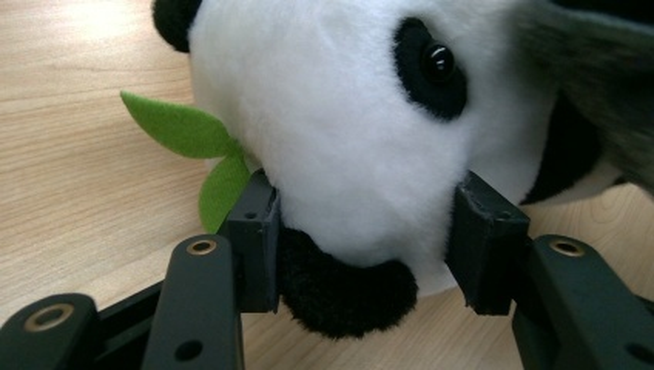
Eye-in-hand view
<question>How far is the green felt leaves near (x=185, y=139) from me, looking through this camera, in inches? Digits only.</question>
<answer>5</answer>
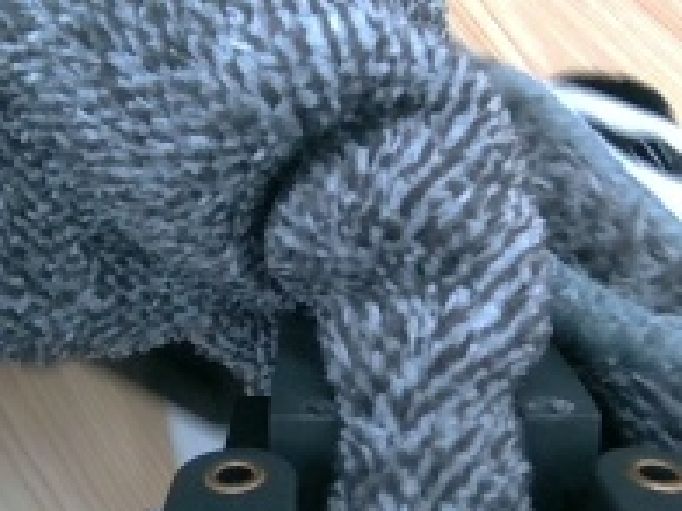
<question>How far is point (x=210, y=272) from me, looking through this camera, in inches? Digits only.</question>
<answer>4</answer>
